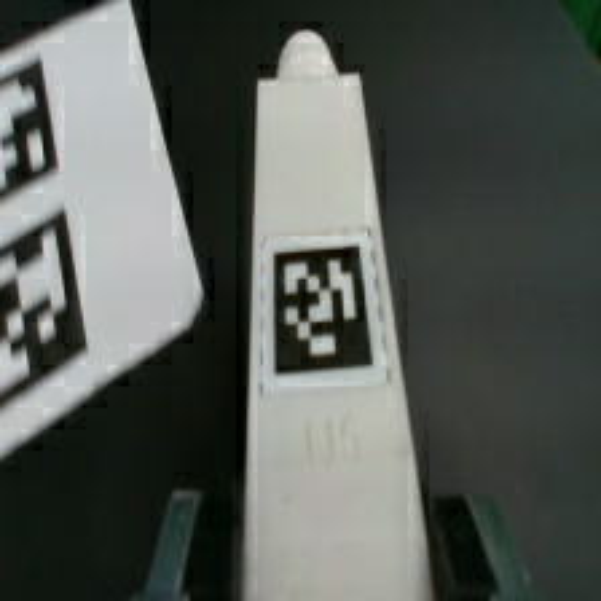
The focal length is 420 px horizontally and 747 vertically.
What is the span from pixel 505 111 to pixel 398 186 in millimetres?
69

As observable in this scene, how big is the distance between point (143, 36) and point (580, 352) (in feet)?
0.79

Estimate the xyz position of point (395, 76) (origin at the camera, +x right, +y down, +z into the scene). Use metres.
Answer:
(0.051, -0.069, 0.236)

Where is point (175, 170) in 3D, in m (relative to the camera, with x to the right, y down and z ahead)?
(-0.064, -0.035, 0.212)

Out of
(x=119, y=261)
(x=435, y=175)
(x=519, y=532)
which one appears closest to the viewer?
(x=519, y=532)

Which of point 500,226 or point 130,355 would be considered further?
point 500,226

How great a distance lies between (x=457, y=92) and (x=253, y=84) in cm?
11.2

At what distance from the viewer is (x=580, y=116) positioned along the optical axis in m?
0.23

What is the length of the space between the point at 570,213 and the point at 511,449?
0.08 meters

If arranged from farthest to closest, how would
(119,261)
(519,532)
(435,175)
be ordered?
(435,175)
(119,261)
(519,532)

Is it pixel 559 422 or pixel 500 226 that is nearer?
pixel 559 422

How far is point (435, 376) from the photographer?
189 millimetres

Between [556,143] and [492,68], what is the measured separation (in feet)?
0.14

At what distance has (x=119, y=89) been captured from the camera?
22.3 centimetres

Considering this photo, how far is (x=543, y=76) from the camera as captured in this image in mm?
241

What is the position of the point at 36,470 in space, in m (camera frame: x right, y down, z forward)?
(-0.108, 0.040, 0.171)

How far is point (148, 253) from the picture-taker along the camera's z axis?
0.20 m

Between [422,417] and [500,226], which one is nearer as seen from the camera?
[422,417]

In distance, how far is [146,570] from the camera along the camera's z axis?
0.16m

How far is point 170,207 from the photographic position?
20.6cm

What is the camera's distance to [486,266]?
206 mm

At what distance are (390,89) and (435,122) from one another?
0.03m

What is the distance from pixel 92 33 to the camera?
0.23 meters
